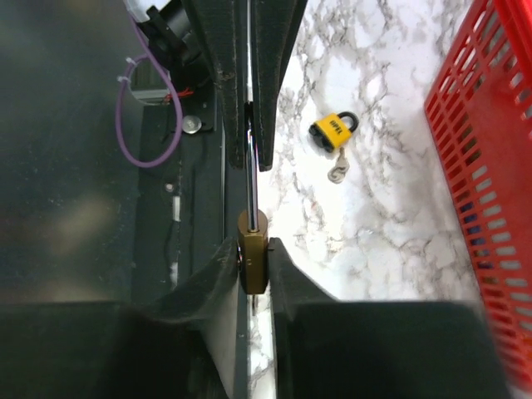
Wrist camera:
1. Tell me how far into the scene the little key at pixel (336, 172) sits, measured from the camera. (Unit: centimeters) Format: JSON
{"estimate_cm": 46.6}
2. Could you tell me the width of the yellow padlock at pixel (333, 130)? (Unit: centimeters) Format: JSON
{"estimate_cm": 4.6}
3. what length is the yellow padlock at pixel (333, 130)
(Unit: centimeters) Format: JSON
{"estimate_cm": 7.1}
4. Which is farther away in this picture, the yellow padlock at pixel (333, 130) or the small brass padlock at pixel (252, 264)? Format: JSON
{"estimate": "yellow padlock"}
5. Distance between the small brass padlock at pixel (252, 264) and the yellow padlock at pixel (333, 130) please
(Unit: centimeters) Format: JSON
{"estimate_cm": 36.1}
